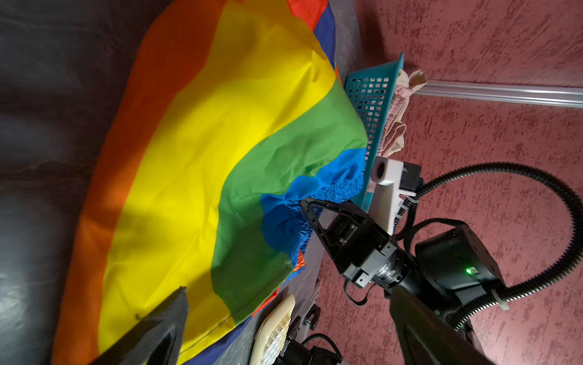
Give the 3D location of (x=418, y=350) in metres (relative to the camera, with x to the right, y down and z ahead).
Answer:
(0.050, 0.061, 0.079)

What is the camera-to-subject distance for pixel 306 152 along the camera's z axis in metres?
0.173

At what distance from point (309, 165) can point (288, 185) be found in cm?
2.7

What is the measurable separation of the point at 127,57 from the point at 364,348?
3.154 feet

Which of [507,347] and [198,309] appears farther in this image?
[507,347]

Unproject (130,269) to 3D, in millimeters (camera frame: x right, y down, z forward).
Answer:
(-87, 46, 113)

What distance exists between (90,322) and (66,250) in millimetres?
38

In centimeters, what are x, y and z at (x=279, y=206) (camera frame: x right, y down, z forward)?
(-1.0, 2.6, 22.5)

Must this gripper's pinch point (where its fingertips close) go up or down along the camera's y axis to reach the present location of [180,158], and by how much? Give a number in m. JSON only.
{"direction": "up", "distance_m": 0.062}

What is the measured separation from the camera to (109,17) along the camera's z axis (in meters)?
0.103

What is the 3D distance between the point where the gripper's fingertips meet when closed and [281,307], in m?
0.361

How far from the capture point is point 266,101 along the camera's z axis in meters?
0.123

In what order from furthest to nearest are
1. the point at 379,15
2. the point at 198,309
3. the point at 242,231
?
the point at 379,15 → the point at 242,231 → the point at 198,309

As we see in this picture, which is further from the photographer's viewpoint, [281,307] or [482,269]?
[281,307]

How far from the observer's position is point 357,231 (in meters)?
0.239

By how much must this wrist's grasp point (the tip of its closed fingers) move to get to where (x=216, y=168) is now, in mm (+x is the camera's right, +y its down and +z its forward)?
(-46, -59, 37)

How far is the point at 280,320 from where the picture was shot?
1.289 feet

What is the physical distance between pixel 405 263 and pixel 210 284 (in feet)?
0.753

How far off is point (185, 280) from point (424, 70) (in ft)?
2.482

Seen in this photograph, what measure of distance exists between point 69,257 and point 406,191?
0.293m

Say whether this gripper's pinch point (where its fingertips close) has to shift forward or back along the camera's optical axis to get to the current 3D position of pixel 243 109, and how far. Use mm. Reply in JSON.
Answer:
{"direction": "forward", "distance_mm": 23}

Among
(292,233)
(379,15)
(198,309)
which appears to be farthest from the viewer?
(379,15)

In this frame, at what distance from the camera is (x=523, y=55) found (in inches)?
17.89

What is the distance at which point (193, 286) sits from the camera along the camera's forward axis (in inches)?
6.37

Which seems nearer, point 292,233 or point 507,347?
point 292,233

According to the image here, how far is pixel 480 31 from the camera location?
41.9cm

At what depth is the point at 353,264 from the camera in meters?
0.224
